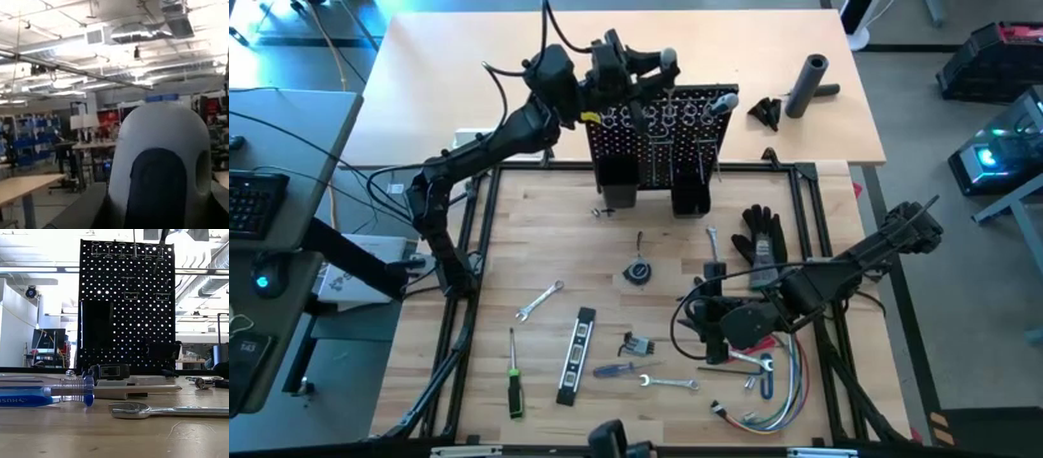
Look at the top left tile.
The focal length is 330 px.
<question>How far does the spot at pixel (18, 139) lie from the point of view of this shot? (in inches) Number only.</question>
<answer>214</answer>
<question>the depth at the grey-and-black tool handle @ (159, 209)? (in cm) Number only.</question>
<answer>8</answer>
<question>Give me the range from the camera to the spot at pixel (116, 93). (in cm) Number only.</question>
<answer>607</answer>
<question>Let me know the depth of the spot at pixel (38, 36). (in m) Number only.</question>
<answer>5.63</answer>
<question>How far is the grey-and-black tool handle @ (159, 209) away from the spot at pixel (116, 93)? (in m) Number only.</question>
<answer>6.00</answer>
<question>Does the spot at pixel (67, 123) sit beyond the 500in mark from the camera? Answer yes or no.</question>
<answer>No.</answer>
